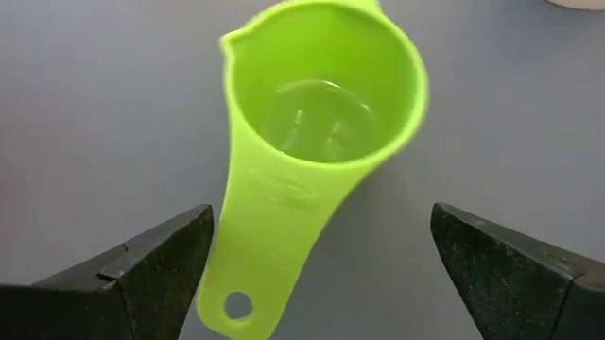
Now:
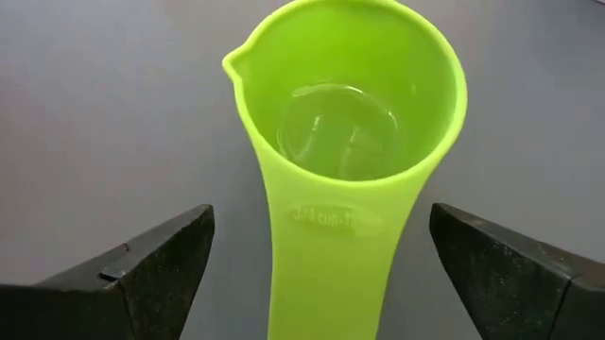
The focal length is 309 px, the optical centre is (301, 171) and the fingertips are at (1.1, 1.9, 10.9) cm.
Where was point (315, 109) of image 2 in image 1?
[297, 103]
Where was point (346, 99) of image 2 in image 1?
[326, 94]
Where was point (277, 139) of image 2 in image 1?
[262, 130]
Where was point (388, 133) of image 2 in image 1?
[364, 123]
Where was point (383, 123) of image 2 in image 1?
[359, 115]
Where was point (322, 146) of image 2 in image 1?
[305, 139]
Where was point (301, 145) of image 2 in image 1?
[283, 135]
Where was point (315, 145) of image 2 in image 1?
[298, 138]
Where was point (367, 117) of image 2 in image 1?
[345, 110]
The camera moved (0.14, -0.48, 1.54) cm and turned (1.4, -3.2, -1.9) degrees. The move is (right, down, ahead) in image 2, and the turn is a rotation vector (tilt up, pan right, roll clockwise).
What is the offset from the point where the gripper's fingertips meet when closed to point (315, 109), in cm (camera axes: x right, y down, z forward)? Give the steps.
In image 1: (297, 103)
Lens distortion: small
Without the rotation = (297, 103) rotated by (-1.4, 3.2, 1.9) degrees = (316, 111)
Shift in y = 111 - 109 = 2 px, too small to triangulate
Estimated depth: about 15.0 cm
Right of the camera = (x - centre x) * depth / focal length = (315 - 301) * 15.0 / 309 = 0.7 cm
Down from the camera = (y - centre y) * depth / focal length = (109 - 171) * 15.0 / 309 = -3.0 cm
Offset = (right, down, depth) - fingertips = (0.7, -3.0, 15.0) - (1.1, 1.9, 10.9) = (-0.4, -4.9, 4.1) cm
Would closing now pinch that exact spot? no
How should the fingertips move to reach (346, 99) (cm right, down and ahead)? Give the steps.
In image 1: (326, 94)
Lens distortion: small
Without the rotation = (326, 94) rotated by (-1.4, 3.2, 1.9) degrees = (346, 103)
Shift in y = 103 - 99 = 4 px, too small to triangulate
Estimated depth: about 15.0 cm
Right of the camera = (x - centre x) * depth / focal length = (346 - 301) * 15.0 / 309 = 2.2 cm
Down from the camera = (y - centre y) * depth / focal length = (99 - 171) * 15.0 / 309 = -3.5 cm
Offset = (right, down, depth) - fingertips = (2.2, -3.5, 15.0) - (1.1, 1.9, 10.9) = (1.1, -5.4, 4.1) cm
Would closing now pinch that exact spot? no
